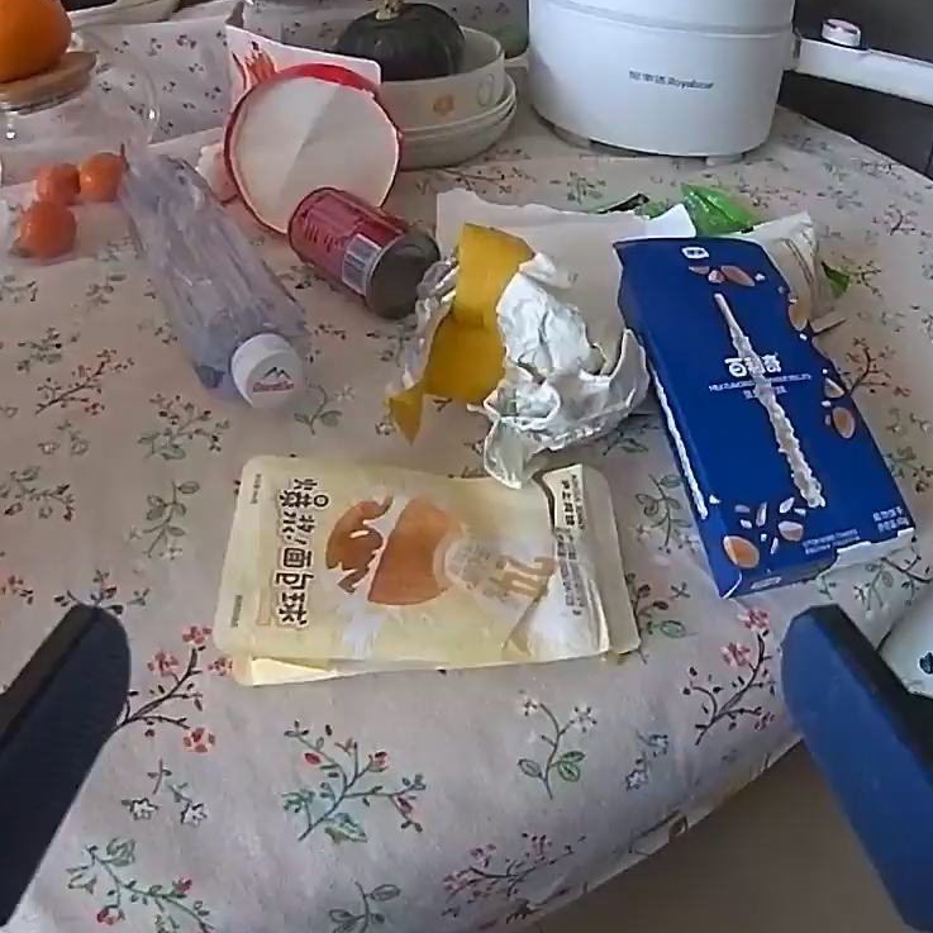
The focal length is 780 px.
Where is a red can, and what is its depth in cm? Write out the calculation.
Pixel: (357, 239)
Edge pixels: (338, 285), (383, 211)
Size in the image = √((383 − 338)² + (285 − 211)²) = 87 px
Actual size ≈ 4.6 cm
Distance = focal length × actual size ÷ size in the image = 780 × 4.6 ÷ 87 = 41.2 cm
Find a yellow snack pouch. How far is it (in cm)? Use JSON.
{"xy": [424, 567], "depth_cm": 27.9}
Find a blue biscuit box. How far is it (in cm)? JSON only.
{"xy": [757, 409], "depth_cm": 31.3}
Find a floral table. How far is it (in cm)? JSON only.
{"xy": [357, 799], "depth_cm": 22.8}
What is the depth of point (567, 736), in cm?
24.6
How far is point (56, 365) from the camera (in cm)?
39.9
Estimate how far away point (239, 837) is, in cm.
21.6
